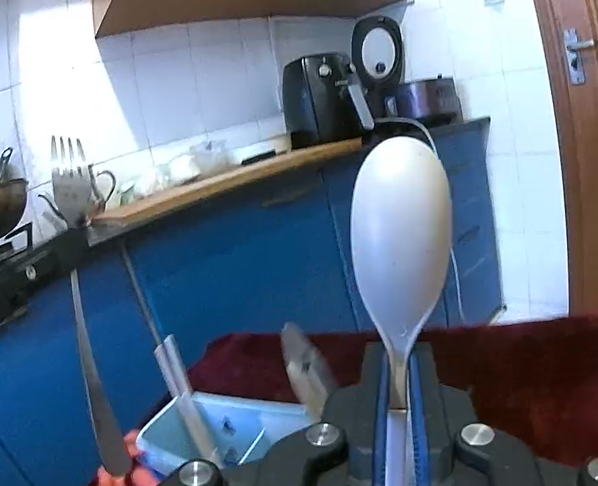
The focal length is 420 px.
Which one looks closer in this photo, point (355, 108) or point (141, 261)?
point (141, 261)

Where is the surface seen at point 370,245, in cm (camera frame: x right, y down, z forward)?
(2.0, 0.1, 11.5)

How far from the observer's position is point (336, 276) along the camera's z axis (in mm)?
975

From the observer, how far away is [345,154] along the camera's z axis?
94.6cm

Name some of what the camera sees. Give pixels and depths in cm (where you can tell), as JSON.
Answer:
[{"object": "white stick", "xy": [185, 396], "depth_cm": 27.0}, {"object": "white spoon", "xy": [402, 234], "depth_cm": 11.1}, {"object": "blue box", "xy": [232, 430], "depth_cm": 26.5}, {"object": "dark red cloth", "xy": [562, 389], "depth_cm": 29.7}, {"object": "metal fork", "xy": [104, 425]}, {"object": "metal utensil", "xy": [306, 376], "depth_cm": 21.8}]

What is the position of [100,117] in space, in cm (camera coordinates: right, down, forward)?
(-60.0, -35.7, 108.0)

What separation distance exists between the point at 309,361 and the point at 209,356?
0.378 m

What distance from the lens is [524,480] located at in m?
0.056

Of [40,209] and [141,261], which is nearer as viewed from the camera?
[141,261]

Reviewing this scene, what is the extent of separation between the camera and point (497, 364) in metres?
0.369

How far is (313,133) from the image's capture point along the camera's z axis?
1.179 meters

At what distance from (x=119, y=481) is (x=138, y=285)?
38.8 centimetres

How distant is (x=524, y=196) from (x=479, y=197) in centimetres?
17.2

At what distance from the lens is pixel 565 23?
0.955 m

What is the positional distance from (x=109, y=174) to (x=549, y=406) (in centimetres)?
109.9

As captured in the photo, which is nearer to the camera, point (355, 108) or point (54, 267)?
point (54, 267)

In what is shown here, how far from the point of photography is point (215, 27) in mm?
1256

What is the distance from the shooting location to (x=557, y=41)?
1.004m
